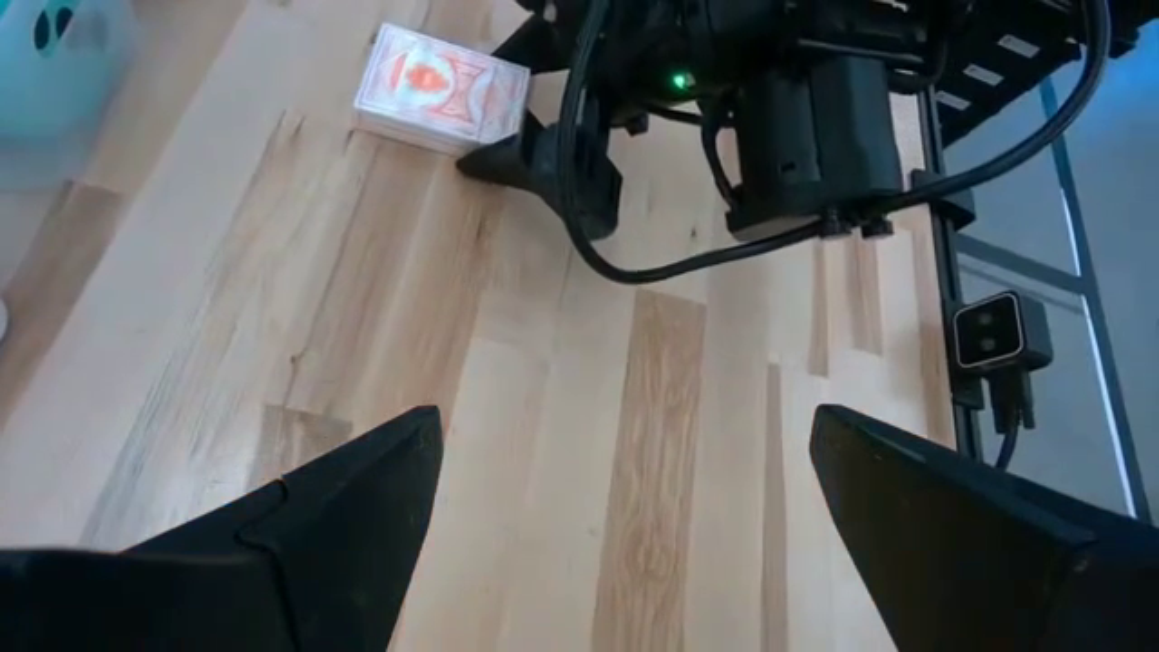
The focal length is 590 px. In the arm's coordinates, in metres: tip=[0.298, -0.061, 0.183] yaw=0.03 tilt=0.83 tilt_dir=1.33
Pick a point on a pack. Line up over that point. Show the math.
Pack: at (440, 89)
Going straight down, the gripper lands at: (495, 541)
Offset right in the image ≈ -0.052 m
Offset up in the image ≈ 0.248 m
Image right, in the arm's axes = (cos(yaw), sin(yaw)) = (cos(0.03), sin(0.03)) = (1.000, 0.030)
Image up, in the arm's axes = (-sin(yaw), cos(yaw)) = (-0.030, 1.000)
Move = offset right · image right + offset up · image up = -0.052 · (1.000, 0.030) + 0.248 · (-0.030, 1.000) = (-0.059, 0.246) m
Target = tip + move = (0.298, -0.061) + (-0.059, 0.246) = (0.239, 0.185) m
Distance to move = √((-0.059)² + 0.246²) = 0.253 m
Lined up to begin with (within 0.02 m)? 0.253 ≥ 0.02, so no
